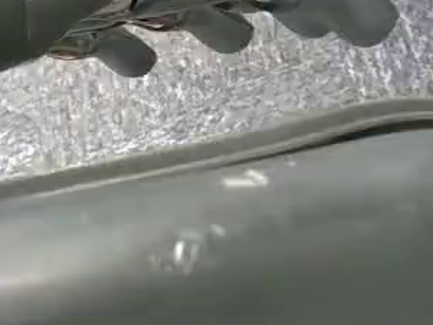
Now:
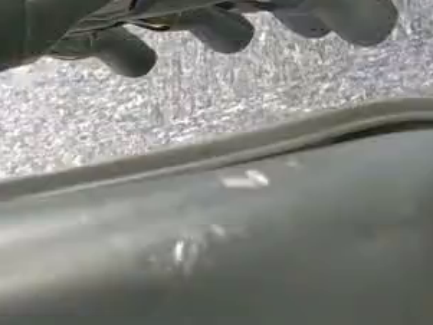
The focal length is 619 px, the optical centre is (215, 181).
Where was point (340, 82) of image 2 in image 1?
[222, 113]
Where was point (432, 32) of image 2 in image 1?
[299, 59]
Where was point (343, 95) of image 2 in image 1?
[226, 124]
